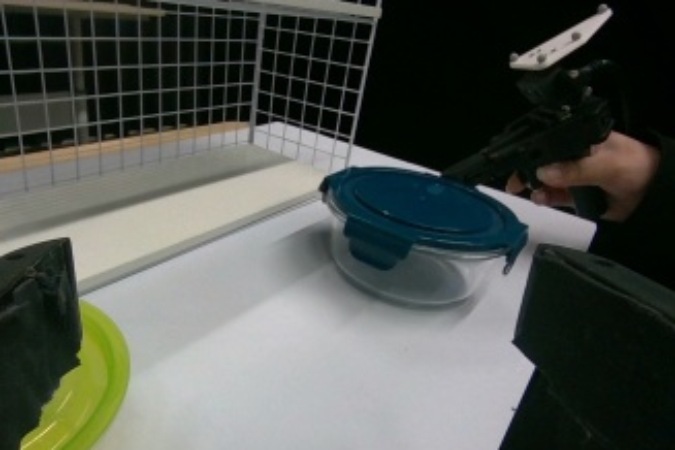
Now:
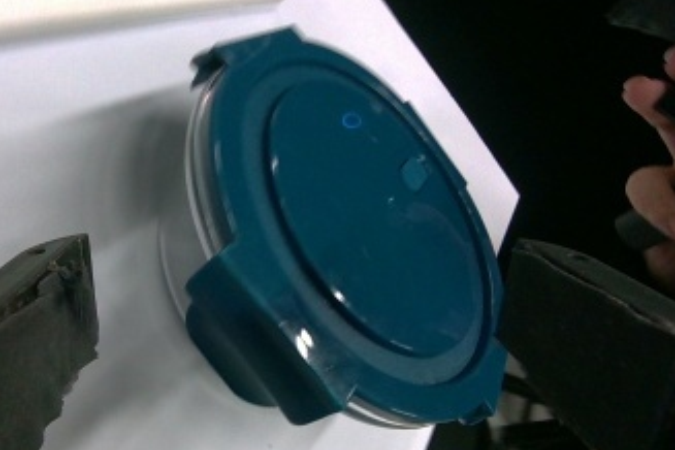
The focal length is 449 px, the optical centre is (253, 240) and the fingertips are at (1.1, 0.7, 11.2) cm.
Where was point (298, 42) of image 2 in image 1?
[358, 169]
